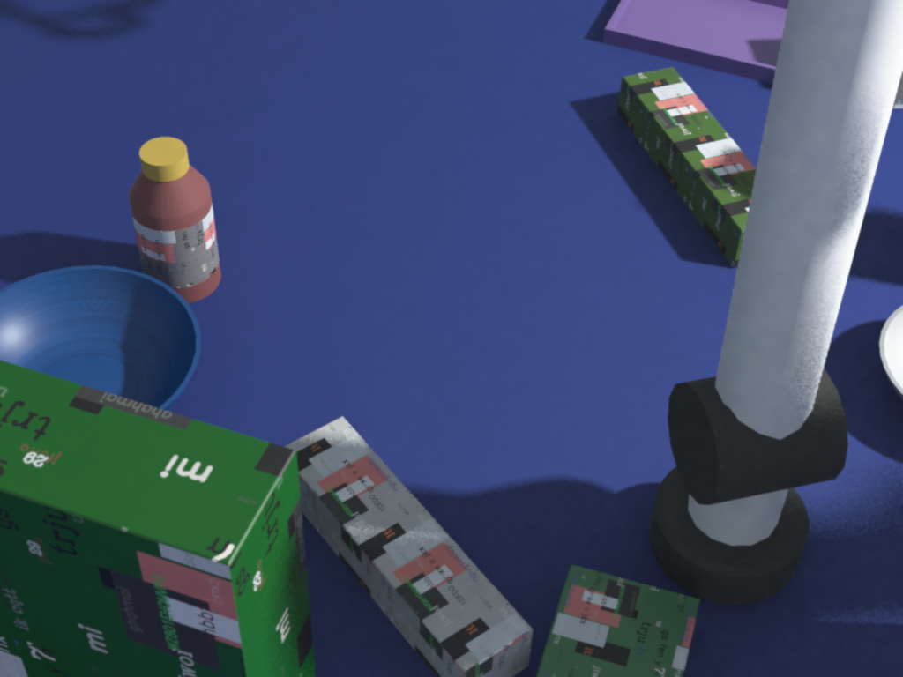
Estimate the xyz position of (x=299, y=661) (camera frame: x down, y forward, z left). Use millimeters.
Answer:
(157, 663, 74)

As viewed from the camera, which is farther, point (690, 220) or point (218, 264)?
point (690, 220)

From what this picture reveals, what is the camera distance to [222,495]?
1.811 feet

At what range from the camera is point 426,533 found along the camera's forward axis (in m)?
0.763

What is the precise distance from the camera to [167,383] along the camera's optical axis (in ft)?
2.852

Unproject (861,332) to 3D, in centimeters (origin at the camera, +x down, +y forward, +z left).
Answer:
(-0.4, 93.7, -28.1)

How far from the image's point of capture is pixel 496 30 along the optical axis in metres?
1.185

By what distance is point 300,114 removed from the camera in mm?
1094

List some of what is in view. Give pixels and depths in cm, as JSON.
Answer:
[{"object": "bowl", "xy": [102, 331], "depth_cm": 90.6}, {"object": "bottle", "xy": [175, 220], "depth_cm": 88.7}]

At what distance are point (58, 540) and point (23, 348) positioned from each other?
1.164ft

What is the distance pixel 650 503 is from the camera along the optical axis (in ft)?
2.721

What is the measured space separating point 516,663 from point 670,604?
0.296 ft

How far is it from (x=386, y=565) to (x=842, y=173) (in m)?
0.323

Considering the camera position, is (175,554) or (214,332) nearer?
(175,554)

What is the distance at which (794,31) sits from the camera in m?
0.565

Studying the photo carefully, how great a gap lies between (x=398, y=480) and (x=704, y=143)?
39.4 cm

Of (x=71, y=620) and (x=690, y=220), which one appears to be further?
(x=690, y=220)

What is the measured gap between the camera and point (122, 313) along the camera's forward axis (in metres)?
0.906
